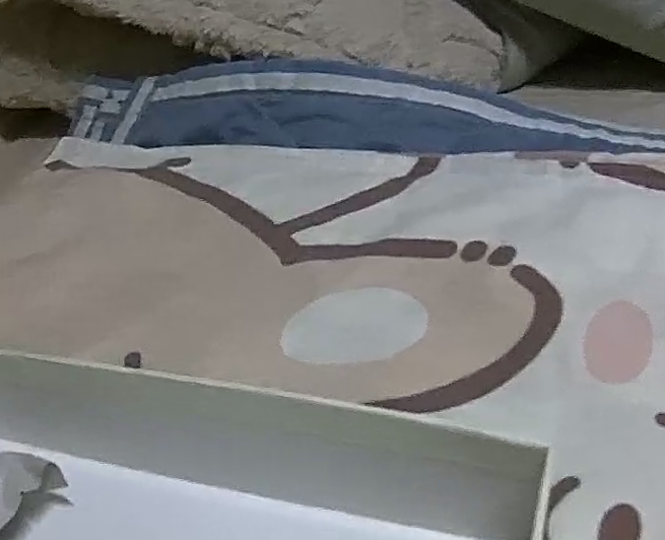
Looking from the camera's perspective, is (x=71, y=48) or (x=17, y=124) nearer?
(x=71, y=48)

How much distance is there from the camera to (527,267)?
1.076ft

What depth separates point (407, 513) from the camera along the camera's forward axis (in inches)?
9.35

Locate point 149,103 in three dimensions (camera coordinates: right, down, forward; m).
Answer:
(-0.125, -0.119, 0.509)

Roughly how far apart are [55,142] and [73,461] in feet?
1.277

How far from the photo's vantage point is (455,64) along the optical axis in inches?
19.01

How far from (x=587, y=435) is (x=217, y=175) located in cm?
26.6

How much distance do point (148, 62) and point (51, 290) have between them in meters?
0.220

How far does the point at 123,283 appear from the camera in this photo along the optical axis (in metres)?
0.385

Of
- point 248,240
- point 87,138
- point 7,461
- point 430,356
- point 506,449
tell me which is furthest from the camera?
point 87,138

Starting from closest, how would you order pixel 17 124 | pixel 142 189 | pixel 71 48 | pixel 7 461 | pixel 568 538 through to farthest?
1. pixel 568 538
2. pixel 7 461
3. pixel 142 189
4. pixel 71 48
5. pixel 17 124

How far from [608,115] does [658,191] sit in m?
0.161

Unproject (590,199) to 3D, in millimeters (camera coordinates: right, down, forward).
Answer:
(123, -37, 349)

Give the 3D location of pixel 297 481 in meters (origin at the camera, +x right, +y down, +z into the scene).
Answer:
(-0.012, 0.072, 0.251)

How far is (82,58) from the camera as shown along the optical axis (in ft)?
1.865

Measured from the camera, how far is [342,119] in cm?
44.7

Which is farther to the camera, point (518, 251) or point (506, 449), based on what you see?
point (518, 251)

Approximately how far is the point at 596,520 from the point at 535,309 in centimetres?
10.2

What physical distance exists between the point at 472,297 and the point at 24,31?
0.475m

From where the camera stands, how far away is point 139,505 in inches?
10.53

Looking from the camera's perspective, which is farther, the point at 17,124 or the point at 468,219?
the point at 17,124

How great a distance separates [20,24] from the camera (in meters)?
0.597

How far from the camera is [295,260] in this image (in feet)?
1.224
